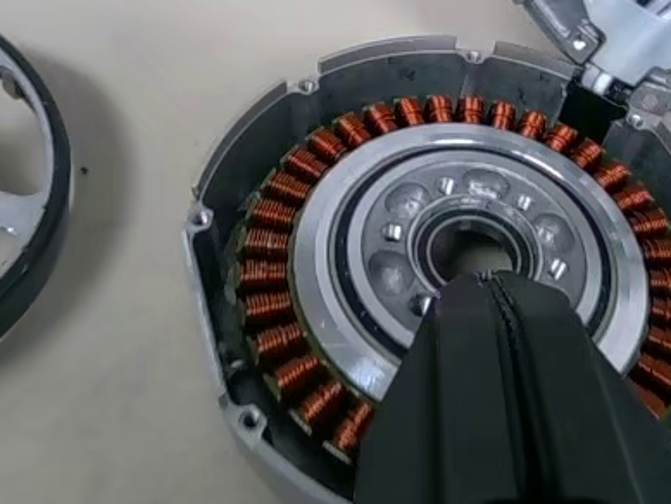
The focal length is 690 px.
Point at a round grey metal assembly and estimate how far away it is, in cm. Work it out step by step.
Position in the image: (378, 223)
Opposite edges: (294, 274), (632, 236)
Size in the image = √((632 − 294)² + (274 − 236)²) = 340 px
Actual size ≈ 5.9 cm
Distance from the camera = focal length × actual size ÷ size in the image = 690 × 5.9 ÷ 340 = 12.0 cm
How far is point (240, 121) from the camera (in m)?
0.119
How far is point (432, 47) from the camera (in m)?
0.135
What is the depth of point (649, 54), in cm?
12.6
